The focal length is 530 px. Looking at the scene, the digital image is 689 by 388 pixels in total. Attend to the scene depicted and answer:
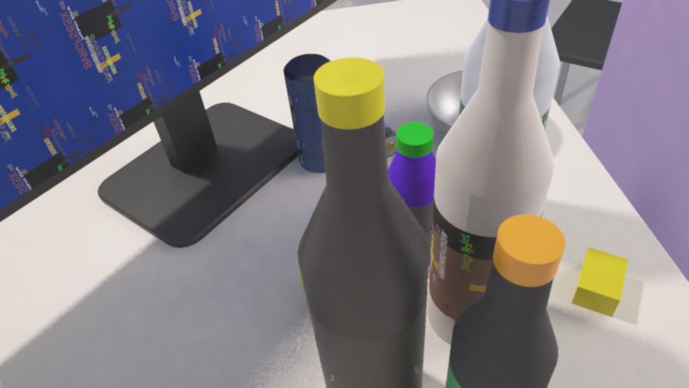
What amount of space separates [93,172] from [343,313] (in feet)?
1.648

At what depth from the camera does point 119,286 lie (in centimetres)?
53.4

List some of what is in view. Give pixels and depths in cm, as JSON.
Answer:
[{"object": "block", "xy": [600, 282], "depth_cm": 46.4}, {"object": "bottle", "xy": [363, 243], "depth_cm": 26.5}, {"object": "monitor", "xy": [131, 81], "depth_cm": 51.9}]

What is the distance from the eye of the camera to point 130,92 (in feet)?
1.714

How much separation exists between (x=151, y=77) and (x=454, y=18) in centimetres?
54.1

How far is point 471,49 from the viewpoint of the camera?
430 mm

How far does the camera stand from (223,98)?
30.08 inches

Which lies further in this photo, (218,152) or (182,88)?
(218,152)

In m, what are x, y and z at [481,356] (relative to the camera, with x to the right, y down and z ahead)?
(0.075, 0.088, 0.287)

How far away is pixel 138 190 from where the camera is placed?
2.037 feet

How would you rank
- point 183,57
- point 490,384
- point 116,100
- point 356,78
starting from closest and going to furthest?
point 356,78, point 490,384, point 116,100, point 183,57

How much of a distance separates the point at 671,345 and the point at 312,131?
39.2 cm

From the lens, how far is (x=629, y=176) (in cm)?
107.8

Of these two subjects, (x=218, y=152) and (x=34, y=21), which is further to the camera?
(x=218, y=152)

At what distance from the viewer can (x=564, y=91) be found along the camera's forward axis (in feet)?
7.416

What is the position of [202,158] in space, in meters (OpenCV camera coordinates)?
(-0.175, -0.044, 0.651)

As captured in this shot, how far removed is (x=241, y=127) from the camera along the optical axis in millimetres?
694

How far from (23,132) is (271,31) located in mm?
308
